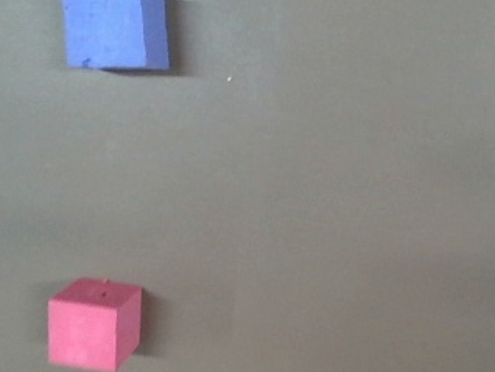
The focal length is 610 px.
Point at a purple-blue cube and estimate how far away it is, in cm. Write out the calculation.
Pixel: (115, 22)
Edges: (66, 26), (165, 26)
Apparent span = 165 - 66 = 99 px
Real span ≈ 7.4 cm
Distance from the camera = focal length · real span / apparent span = 610 · 7.4 / 99 = 45.6 cm
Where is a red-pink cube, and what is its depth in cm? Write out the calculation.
Pixel: (94, 318)
Edges: (49, 325), (139, 325)
Apparent span = 139 - 49 = 90 px
Real span ≈ 7.6 cm
Distance from the camera = focal length · real span / apparent span = 610 · 7.6 / 90 = 51.5 cm
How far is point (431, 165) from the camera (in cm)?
51.6
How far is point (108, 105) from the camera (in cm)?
52.0
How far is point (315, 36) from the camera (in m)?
0.496
